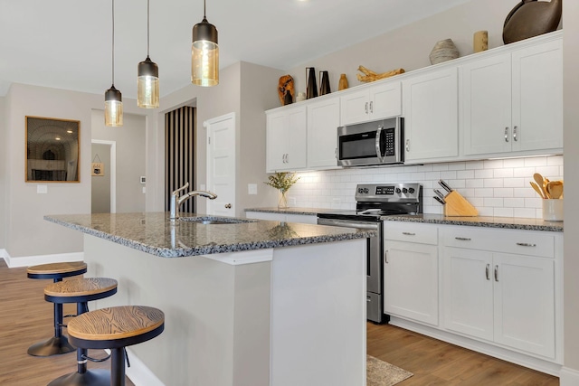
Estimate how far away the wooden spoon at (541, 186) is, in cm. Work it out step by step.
Edge pixels: (534, 172), (548, 198)
Physical span across the line of sight ≈ 20.3 cm
Span in pixels = √((548 − 534)² + (198 − 172)²) = 30 px
Focal length ≈ 400 px
Distance from the camera = focal length × physical span / span in pixels = 400 × 20.3 / 30 = 270.7 cm
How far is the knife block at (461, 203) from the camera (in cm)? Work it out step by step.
Edge pixels: (443, 210), (477, 210)
Physical span across the line of sight ≈ 27.6 cm
Span in pixels = 477 − 443 = 34 px
Distance from the camera = focal length × physical span / span in pixels = 400 × 27.6 / 34 = 324.7 cm
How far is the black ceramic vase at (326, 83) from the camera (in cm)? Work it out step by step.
Edge pixels: (323, 70), (325, 94)
Physical span across the line of sight ≈ 26.8 cm
Span in pixels = √((325 − 323)² + (94 − 70)²) = 24 px
Distance from the camera = focal length × physical span / span in pixels = 400 × 26.8 / 24 = 446.7 cm
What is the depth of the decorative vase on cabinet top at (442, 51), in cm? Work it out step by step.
Edge pixels: (428, 57), (458, 49)
Physical span across the line of sight ≈ 25.3 cm
Span in pixels = √((458 − 428)² + (57 − 49)²) = 31 px
Distance from the camera = focal length × physical span / span in pixels = 400 × 25.3 / 31 = 326.5 cm
